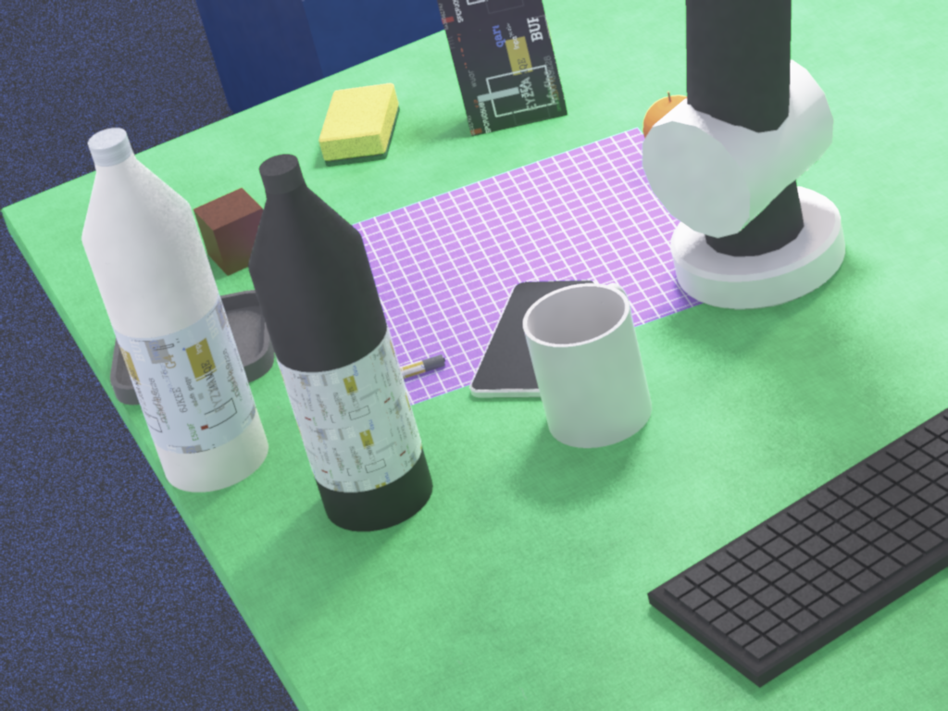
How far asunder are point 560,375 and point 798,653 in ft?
1.101

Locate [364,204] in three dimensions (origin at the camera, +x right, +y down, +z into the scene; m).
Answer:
(-0.102, -0.141, 2.525)

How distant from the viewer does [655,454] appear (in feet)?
6.935

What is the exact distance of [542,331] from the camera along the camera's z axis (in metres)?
2.154

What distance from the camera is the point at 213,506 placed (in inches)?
86.04

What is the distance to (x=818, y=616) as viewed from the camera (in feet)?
6.214

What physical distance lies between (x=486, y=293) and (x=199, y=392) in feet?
1.039

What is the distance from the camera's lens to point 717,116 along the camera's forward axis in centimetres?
216.8

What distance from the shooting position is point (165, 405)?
7.082 ft

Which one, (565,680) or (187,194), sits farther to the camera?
(187,194)

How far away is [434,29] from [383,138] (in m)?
1.130

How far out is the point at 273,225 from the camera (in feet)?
6.507

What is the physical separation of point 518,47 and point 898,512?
29.28 inches

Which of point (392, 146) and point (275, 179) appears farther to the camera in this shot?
point (392, 146)

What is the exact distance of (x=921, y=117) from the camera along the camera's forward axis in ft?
7.987

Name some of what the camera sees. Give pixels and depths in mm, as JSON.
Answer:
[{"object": "battery", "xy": [422, 366], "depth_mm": 2269}, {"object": "bottle", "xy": [336, 355], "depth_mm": 2019}]

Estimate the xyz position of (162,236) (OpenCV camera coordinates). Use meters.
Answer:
(-0.238, -0.091, 2.078)

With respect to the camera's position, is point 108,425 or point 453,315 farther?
point 108,425
